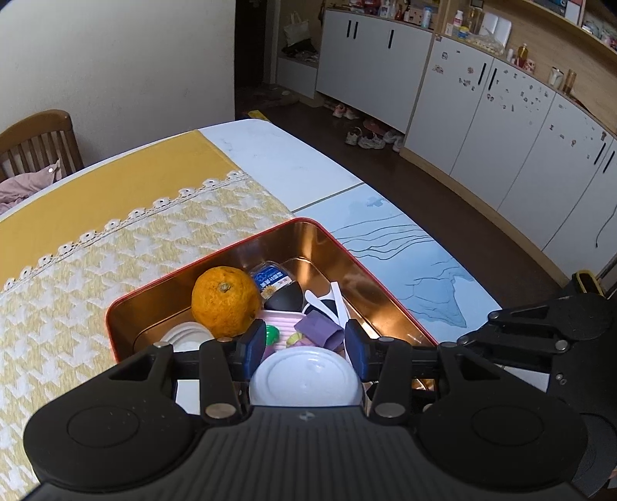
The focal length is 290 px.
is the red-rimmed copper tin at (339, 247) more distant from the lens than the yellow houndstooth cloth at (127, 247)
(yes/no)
no
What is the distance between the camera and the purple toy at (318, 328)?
around 20.6 cm
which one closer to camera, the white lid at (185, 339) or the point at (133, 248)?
the white lid at (185, 339)
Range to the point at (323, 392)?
around 9.7 cm
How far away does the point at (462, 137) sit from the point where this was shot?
around 151.0 cm
